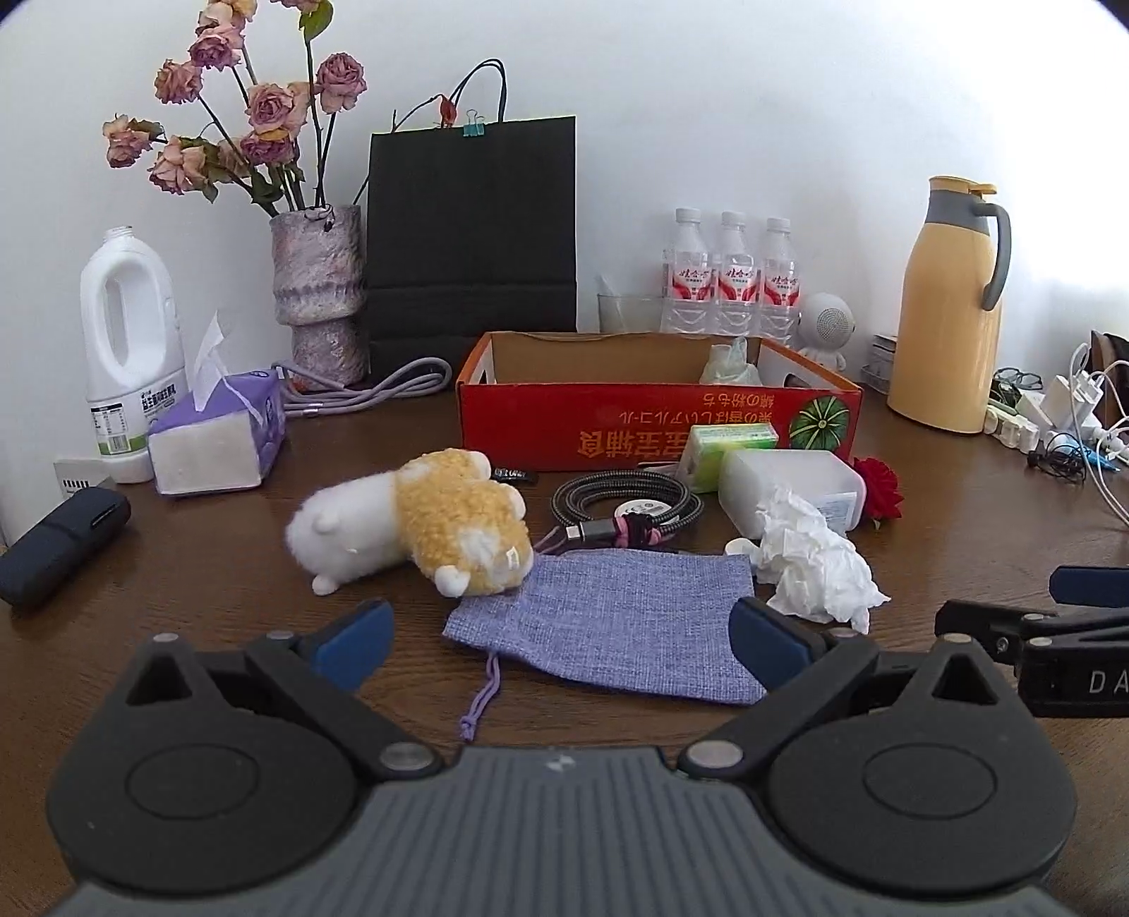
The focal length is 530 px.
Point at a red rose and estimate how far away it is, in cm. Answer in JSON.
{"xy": [878, 491], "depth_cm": 31.6}
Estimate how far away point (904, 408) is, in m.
0.552
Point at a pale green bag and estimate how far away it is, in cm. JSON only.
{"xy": [730, 360], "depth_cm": 53.9}
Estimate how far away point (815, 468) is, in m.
0.320
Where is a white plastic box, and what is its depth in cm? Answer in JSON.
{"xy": [794, 481], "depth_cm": 30.3}
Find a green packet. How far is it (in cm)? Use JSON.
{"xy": [730, 441], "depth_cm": 34.4}
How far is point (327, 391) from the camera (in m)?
0.622
